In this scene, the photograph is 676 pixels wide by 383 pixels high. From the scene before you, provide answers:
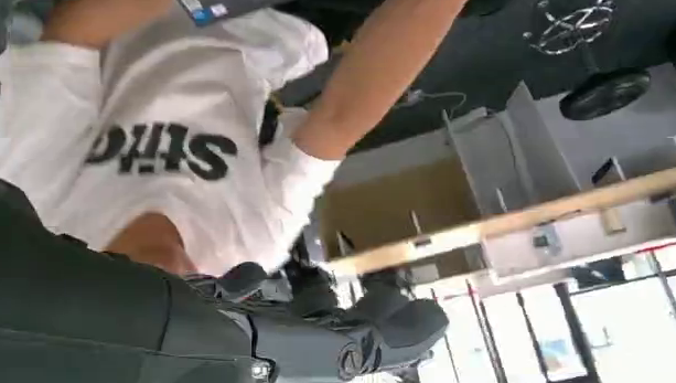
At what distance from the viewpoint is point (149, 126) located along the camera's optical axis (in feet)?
2.207

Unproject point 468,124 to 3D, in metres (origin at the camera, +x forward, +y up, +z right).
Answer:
(2.983, 0.419, 0.804)

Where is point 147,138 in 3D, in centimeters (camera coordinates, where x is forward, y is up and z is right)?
(66.5, 7.5, -27.1)

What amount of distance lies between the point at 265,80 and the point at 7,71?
388mm

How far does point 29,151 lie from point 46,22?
169mm

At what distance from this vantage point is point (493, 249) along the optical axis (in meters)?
2.808

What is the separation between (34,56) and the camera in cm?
58.7

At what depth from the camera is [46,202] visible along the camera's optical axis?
58.4 centimetres

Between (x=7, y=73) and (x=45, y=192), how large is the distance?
0.161 meters

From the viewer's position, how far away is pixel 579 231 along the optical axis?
2.746 metres

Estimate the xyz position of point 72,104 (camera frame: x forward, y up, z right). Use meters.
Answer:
(0.603, 0.114, -0.346)

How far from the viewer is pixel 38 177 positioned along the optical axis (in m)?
0.581

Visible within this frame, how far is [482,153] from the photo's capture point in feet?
9.623

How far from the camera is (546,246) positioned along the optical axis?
274.8 centimetres

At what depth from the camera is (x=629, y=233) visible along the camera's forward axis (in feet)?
8.799
